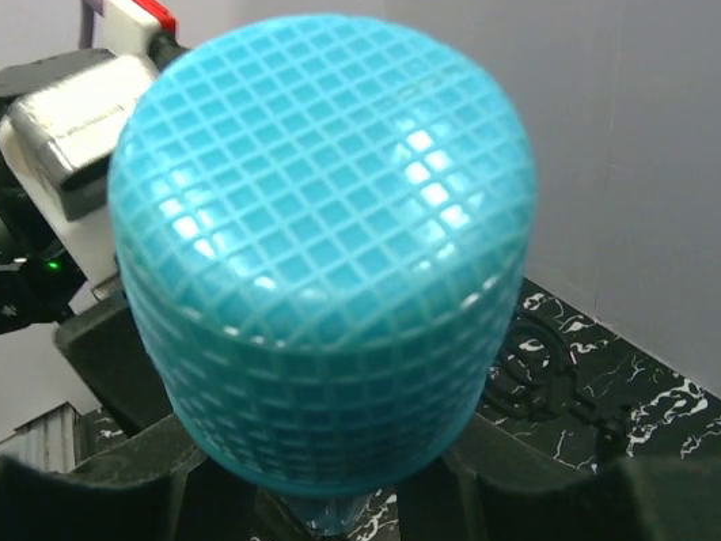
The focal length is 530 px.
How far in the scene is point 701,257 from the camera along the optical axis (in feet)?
1.841

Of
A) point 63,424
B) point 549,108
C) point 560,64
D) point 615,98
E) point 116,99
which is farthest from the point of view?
point 63,424

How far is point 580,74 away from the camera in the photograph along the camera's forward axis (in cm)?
59.3

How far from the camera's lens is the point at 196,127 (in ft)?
0.208

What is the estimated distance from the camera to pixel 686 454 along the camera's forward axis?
0.568 metres

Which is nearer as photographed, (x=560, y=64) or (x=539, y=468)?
(x=539, y=468)

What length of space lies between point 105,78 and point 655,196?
1.871 feet

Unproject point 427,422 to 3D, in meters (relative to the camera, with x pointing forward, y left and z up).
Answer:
(0.069, -0.009, -0.020)

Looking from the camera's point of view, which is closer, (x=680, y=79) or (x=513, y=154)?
(x=513, y=154)

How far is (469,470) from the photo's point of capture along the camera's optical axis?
0.069 metres

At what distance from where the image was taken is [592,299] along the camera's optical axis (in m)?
0.740

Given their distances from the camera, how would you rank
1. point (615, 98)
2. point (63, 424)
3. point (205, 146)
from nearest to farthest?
point (205, 146) → point (615, 98) → point (63, 424)

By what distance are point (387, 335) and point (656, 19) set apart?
1.834 feet

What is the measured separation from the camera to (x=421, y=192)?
59 mm

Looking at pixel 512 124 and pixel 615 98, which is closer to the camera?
pixel 512 124

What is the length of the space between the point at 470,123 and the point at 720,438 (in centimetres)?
65.8

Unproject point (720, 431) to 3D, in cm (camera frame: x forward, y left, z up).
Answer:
(58.0, -38.7, -17.3)

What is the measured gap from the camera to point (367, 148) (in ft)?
0.204

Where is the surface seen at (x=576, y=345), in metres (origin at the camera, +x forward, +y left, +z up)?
(0.721, -0.288, -0.101)

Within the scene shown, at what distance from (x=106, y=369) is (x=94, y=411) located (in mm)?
831

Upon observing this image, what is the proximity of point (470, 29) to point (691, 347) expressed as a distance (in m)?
0.476

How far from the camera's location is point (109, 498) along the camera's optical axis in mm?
43

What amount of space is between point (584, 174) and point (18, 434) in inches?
37.48
